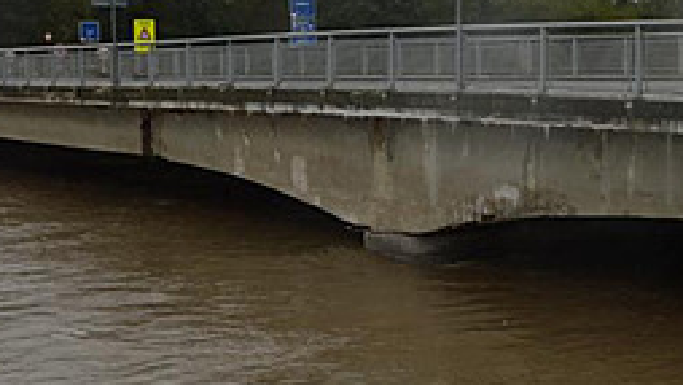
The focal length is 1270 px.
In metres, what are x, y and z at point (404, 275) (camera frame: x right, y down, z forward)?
(1.02, 1.34, 20.58)

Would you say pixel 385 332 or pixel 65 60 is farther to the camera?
pixel 65 60

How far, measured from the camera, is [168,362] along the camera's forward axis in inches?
624

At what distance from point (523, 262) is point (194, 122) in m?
10.0

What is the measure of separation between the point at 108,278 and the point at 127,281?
502mm

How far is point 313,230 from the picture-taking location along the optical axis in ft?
88.0

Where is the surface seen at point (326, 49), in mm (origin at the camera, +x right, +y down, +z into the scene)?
(-262, -2613, 23460)

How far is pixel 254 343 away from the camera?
16660mm

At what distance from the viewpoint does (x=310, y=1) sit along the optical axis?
34.7 m

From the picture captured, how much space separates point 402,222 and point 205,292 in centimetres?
351

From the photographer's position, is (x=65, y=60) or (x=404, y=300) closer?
(x=404, y=300)

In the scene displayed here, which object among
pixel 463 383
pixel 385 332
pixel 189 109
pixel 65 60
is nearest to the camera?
pixel 463 383

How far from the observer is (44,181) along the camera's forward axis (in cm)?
4195

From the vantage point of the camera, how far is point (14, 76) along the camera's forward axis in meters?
38.3

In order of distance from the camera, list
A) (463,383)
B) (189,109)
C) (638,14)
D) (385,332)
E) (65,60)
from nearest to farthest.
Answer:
(463,383)
(385,332)
(189,109)
(65,60)
(638,14)

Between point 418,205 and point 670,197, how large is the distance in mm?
5921

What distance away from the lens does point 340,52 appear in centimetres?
2310

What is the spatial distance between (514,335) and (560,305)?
6.52ft

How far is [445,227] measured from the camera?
20.9m

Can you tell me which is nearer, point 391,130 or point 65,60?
point 391,130

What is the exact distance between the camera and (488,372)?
1456 cm

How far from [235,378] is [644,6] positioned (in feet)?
168

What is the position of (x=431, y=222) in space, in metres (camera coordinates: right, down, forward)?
(1.49, 0.49, 21.04)
